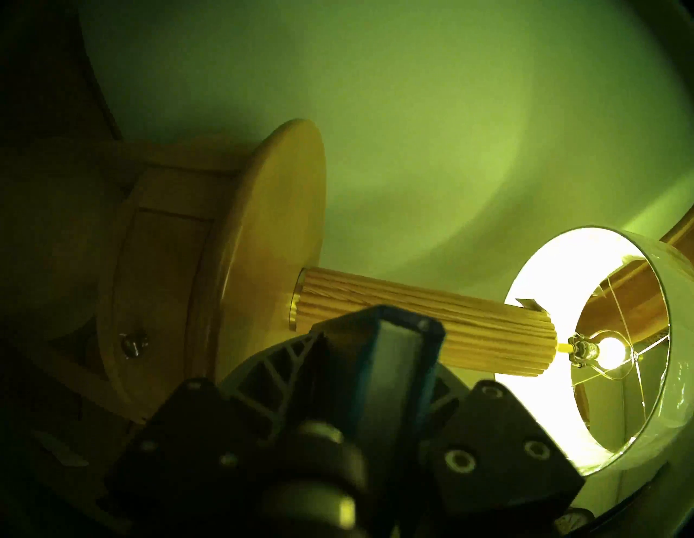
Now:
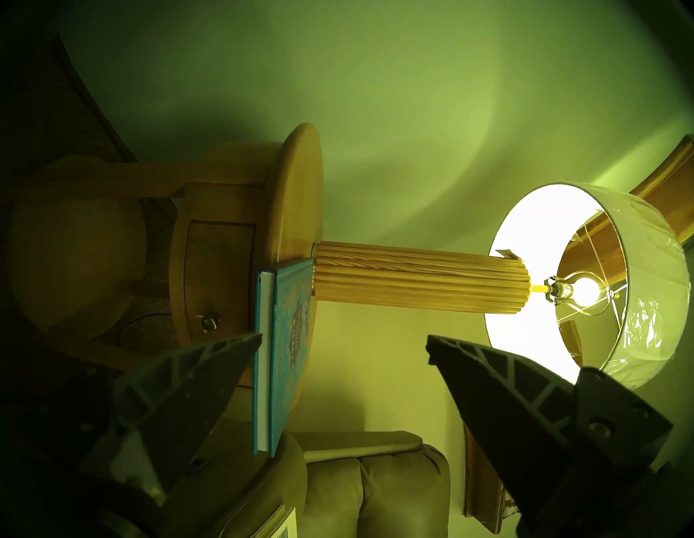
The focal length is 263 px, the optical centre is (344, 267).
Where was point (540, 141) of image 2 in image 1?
[566, 182]
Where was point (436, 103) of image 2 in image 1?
[457, 130]
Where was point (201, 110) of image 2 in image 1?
[207, 115]
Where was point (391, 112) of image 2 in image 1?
[407, 136]
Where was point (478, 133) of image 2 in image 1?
[500, 168]
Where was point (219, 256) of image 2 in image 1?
[160, 256]
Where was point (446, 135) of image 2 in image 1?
[465, 168]
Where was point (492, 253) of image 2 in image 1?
[512, 302]
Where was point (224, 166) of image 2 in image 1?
[196, 151]
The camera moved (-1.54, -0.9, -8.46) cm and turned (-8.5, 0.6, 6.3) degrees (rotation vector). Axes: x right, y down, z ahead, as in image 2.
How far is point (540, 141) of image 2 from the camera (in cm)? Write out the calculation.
In image 1: (566, 182)
Lens distortion: too large to triangulate
Depth ~ 56.8 cm
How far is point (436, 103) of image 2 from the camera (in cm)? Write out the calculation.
In image 1: (457, 130)
Lens distortion: too large to triangulate
Depth ~ 52.8 cm
